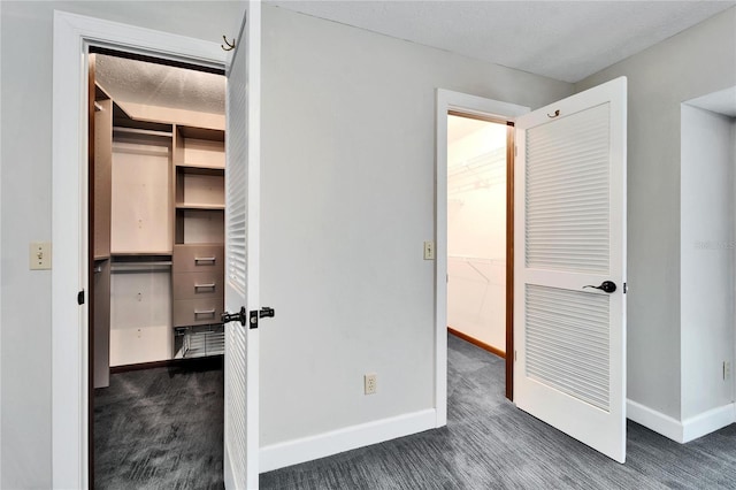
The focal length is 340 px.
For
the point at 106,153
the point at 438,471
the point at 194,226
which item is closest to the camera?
the point at 438,471

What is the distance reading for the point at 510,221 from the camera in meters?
2.61

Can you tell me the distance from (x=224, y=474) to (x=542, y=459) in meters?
1.67

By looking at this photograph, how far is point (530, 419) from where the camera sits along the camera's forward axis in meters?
2.31

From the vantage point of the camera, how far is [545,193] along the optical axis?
2.27 metres

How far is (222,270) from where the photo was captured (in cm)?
321

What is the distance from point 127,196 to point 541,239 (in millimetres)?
3524

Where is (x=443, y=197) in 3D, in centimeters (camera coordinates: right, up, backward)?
(48, 31, -219)

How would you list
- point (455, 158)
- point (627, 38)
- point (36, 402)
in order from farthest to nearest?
point (455, 158), point (627, 38), point (36, 402)

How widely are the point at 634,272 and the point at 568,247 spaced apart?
0.61 metres

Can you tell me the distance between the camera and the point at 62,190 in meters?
1.42

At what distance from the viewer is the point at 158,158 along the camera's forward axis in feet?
10.6

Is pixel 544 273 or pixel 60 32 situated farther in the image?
pixel 544 273

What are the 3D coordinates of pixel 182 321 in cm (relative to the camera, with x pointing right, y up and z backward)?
(-166, -69, -306)

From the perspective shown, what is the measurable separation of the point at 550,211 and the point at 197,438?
8.62 ft

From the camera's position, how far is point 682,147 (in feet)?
6.73

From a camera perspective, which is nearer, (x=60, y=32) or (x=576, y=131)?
(x=60, y=32)

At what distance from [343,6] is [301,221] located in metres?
1.14

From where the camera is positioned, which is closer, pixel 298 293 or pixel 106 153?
pixel 298 293

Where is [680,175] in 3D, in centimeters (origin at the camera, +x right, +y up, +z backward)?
(187, 42, -205)

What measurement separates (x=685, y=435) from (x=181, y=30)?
3.53 meters

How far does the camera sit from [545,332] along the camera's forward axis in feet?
7.50

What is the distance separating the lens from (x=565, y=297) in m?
2.16
